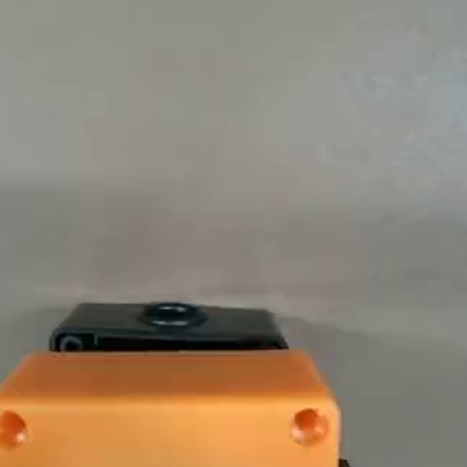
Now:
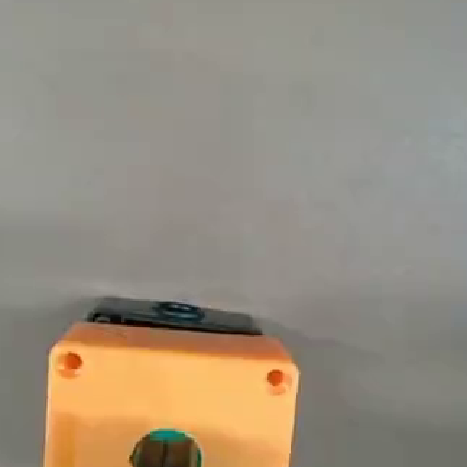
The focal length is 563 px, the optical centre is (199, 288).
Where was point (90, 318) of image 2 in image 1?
[53, 342]
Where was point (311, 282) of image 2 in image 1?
[341, 261]
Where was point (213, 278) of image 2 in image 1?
[213, 267]
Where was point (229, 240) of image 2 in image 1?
[228, 217]
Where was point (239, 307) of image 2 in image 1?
[250, 301]
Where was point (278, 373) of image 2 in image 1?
[310, 414]
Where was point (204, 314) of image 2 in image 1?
[207, 316]
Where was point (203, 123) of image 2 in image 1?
[179, 65]
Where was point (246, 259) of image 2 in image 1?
[253, 239]
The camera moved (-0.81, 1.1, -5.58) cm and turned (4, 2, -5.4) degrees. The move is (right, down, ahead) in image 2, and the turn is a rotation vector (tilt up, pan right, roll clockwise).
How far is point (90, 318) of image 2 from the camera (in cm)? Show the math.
Match in image 1: (53, 342)
Lens distortion: small
Corrected for the turn = (53, 342) rotated by (-4, -2, 5.4) degrees = (24, 367)
Shift in x = 24 - 90 = -66 px
Pixels from centre = 24 - 199 = -175 px
Depth = (focal length × move right - pixels from centre × move ahead) / shift = (563 × (-0.81) - (-175) × (-5.58)) / (-66) = (-456.03 - 976.5) / (-66) = -1432.53 / (-66) = 21.7 cm
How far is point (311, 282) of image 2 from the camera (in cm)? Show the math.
Match in image 1: (341, 261)
Lens distortion: small
Corrected for the turn = (341, 261) rotated by (-4, -2, 5.4) degrees = (320, 313)
Shift in y = 313 - 282 = 31 px
Pixels from centre = 313 - 288 = 25 px
Depth = (focal length × move down - pixels from centre × move ahead) / shift = (563 × 1.1 - 25 × (-5.58)) / 31 = (619.3 - (-139.5)) / 31 = 758.8 / 31 = 24.5 cm
